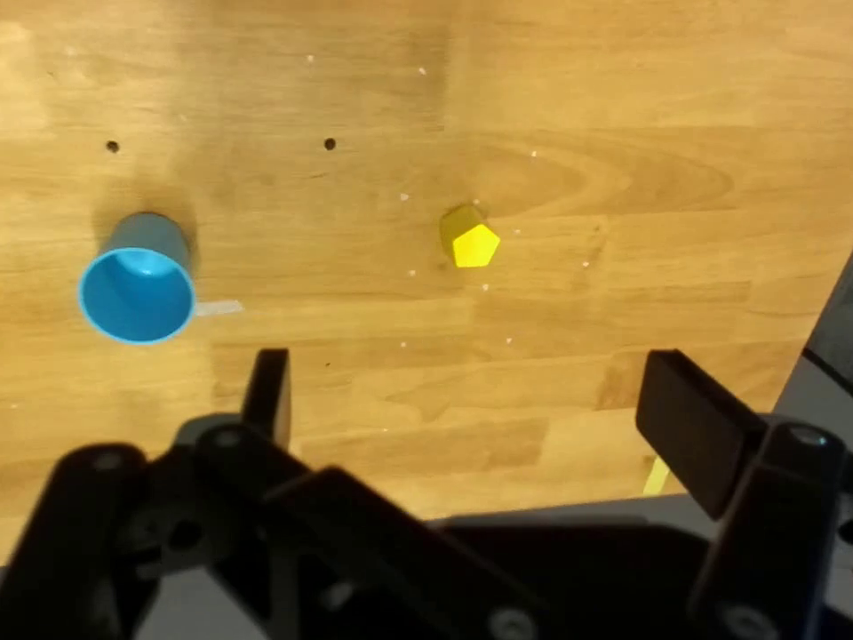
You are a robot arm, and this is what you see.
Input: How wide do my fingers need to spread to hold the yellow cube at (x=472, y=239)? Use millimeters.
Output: 41 millimeters
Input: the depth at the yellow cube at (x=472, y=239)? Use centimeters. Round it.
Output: 54 centimeters
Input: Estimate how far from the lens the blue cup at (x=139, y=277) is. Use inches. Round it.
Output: 21 inches
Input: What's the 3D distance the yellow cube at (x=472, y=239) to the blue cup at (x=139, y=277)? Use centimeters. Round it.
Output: 27 centimeters
